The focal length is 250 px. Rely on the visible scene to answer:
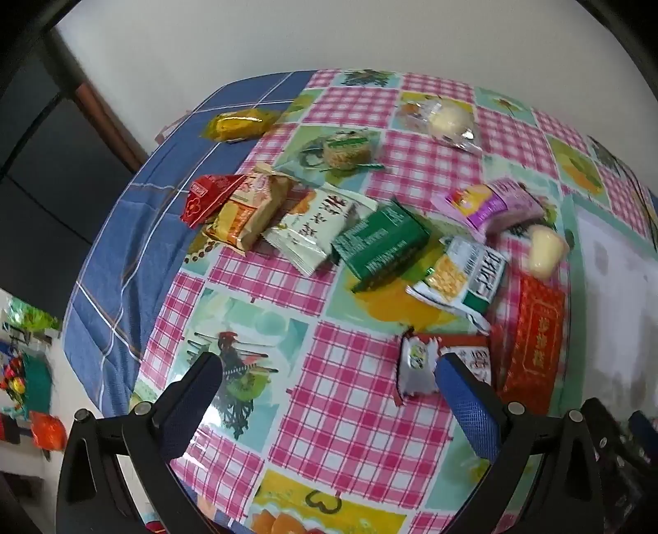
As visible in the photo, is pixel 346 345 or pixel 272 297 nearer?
pixel 346 345

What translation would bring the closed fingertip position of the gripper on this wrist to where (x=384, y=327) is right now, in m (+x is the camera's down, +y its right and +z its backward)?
(-0.001, 0.043, -0.054)

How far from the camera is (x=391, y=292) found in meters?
0.194

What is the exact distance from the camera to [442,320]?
0.573ft

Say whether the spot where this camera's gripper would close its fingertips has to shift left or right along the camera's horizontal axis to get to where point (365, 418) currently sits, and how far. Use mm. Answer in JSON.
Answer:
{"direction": "right", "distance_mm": 27}

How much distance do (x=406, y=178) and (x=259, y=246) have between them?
0.531 feet

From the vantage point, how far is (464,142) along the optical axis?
0.226 meters

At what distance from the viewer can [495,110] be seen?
0.850ft

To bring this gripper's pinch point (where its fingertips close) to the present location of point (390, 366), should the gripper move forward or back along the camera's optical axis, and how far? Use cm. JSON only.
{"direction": "forward", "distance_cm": 4.2}

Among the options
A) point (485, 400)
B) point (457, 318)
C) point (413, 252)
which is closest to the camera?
point (485, 400)

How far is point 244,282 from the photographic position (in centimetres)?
22.4

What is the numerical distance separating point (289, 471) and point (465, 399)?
0.147 m

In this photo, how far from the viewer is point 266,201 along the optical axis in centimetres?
22.8

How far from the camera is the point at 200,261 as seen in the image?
0.243 metres

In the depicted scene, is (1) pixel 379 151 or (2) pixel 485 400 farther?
(1) pixel 379 151

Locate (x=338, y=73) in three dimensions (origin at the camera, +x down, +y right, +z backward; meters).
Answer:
(-0.385, 0.020, -0.348)

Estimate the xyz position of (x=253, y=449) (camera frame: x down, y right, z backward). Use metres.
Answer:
(0.133, -0.059, -0.161)

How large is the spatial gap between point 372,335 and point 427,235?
93mm

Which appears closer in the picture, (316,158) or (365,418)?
(365,418)

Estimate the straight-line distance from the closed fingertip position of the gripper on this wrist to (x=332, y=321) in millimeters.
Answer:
64

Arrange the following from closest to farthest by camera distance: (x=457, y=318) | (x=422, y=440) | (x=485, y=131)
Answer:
(x=422, y=440) → (x=457, y=318) → (x=485, y=131)

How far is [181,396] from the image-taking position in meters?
0.067

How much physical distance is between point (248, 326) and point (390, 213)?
154 millimetres

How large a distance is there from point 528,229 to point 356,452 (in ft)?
0.831

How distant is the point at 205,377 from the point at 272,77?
1.815ft

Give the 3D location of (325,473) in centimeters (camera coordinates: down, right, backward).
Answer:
(14.1, -0.1, -14.6)

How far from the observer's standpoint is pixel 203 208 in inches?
9.70
